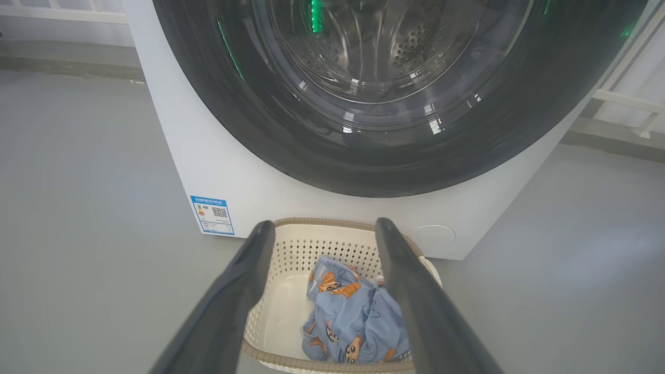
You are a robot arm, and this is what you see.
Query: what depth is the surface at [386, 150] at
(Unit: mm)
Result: Seen from the camera, the surface at [386, 150] lies at a depth of 358 millimeters.
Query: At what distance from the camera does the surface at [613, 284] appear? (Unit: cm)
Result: In camera coordinates, the surface at [613, 284] has a depth of 58.0 centimeters.
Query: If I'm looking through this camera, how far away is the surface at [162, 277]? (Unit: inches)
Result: The depth of the surface at [162, 277] is 19.2 inches.
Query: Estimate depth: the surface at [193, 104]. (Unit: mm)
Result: The estimated depth of the surface at [193, 104] from the camera is 346 millimeters.
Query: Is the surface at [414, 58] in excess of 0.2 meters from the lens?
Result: Yes.
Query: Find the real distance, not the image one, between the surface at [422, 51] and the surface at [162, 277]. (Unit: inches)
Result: The actual distance between the surface at [422, 51] and the surface at [162, 277] is close to 23.1 inches.
